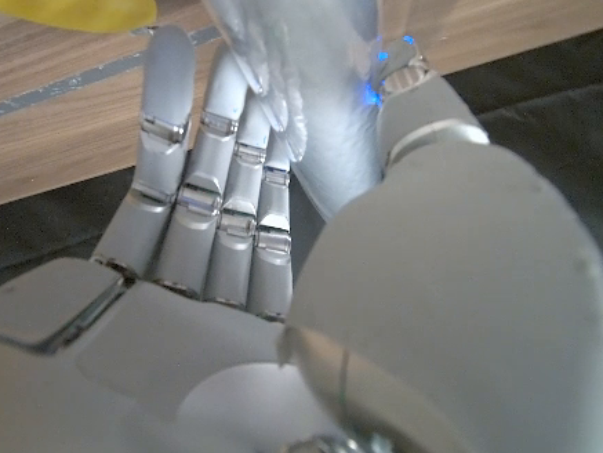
**Depth estimate for the surface at (102, 102), please. No need to be exact.**
Roughly 26 cm.

**What distance is there between the surface at (102, 102) and the surface at (10, 90)? No need to be exact.**
Roughly 7 cm.

**Where along the depth axis is the surface at (25, 213), counting from the camera? No need to be exact.**
Roughly 45 cm.

**What's the camera's distance to the surface at (596, 165)? No need to be exact.**
Roughly 49 cm.

**For the surface at (587, 44) and the surface at (94, 153), which is farther from the camera?**
The surface at (587, 44).

**Let me check the distance from the surface at (587, 44) to the surface at (519, 116). No need to be exact.**
Roughly 11 cm.

**Estimate the distance from the camera to the surface at (10, 90). No need to be exact.**
Roughly 20 cm.

